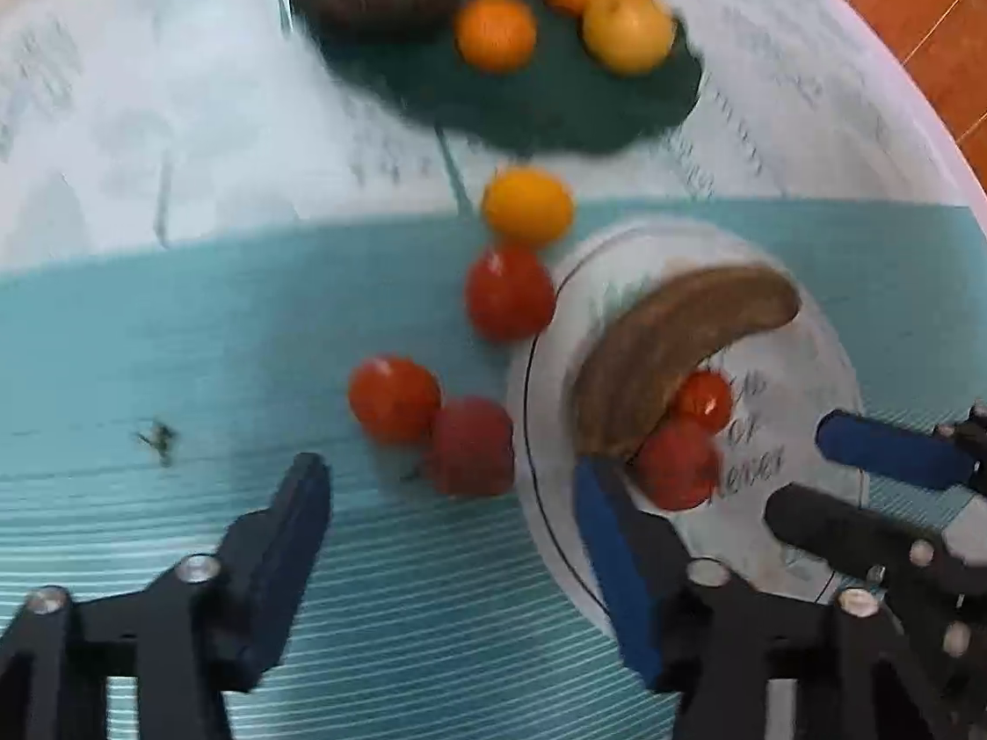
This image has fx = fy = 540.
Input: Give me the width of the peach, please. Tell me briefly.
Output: 1.0 inches, roughly.
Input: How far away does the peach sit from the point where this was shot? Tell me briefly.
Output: 6.2 inches or so.
